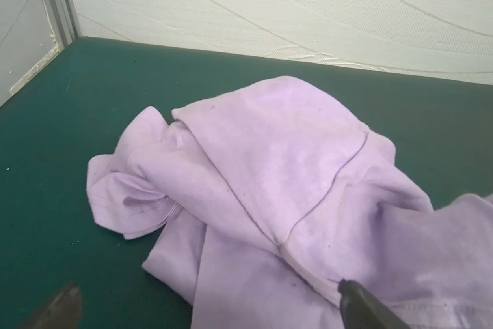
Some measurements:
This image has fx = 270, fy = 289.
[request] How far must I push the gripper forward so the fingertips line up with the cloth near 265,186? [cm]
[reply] About 7.4 cm.
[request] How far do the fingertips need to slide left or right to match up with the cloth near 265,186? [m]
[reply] 0.035 m right.
